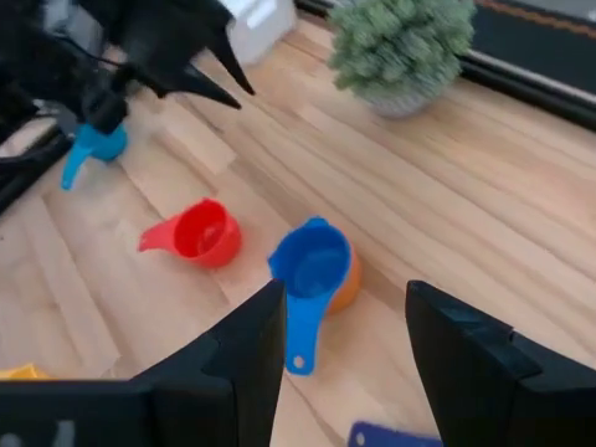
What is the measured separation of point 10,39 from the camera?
0.546m

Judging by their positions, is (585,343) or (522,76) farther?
(522,76)

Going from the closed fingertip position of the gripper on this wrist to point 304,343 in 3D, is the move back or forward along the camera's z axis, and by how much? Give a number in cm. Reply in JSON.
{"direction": "forward", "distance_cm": 24.5}

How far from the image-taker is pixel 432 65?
407 mm

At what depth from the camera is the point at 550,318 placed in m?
0.335

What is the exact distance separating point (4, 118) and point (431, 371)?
1.228 metres

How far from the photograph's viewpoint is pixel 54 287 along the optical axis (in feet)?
1.909

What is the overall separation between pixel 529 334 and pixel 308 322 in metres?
0.191

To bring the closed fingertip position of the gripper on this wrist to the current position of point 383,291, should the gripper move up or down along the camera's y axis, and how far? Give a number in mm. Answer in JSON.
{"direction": "down", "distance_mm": 49}

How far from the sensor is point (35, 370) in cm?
48.6

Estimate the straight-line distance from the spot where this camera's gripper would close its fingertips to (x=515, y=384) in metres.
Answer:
0.054

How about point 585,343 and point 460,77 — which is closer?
point 585,343

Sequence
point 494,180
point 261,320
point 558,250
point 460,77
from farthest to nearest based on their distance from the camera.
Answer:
point 460,77 → point 494,180 → point 558,250 → point 261,320

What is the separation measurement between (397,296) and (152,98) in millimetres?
558

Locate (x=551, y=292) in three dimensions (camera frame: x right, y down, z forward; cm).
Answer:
(22.5, 6.1, 34.4)

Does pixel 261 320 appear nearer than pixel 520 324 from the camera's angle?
Yes

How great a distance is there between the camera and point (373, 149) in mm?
486

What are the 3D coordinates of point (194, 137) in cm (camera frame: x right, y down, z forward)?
(-15.8, -13.2, 62.1)

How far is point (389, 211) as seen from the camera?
0.440 m

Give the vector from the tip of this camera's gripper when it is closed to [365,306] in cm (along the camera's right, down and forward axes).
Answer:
(5.4, 6.4, 29.3)

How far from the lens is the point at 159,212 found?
1.880ft

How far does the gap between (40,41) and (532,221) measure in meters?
0.656

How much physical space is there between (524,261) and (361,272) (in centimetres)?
15.5

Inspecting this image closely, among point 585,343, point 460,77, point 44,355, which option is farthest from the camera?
point 44,355

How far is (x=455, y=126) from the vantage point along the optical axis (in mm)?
459

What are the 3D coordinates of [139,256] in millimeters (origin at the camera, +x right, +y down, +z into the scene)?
(-212, 44, 548)

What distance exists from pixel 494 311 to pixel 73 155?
2.060 ft
